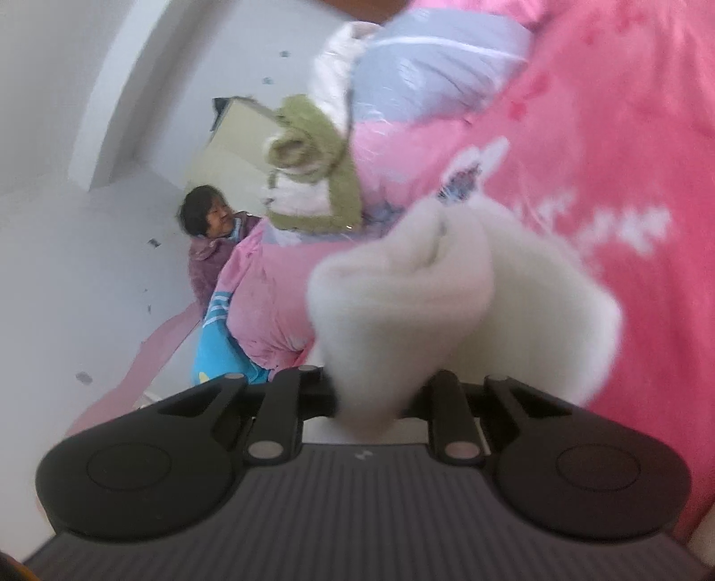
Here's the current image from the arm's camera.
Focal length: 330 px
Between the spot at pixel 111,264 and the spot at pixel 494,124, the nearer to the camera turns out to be the spot at pixel 494,124.
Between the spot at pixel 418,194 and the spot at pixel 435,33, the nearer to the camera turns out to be the spot at pixel 435,33.
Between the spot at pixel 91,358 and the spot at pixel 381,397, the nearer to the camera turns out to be the spot at pixel 381,397.
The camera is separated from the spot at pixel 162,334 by 1.530 meters.
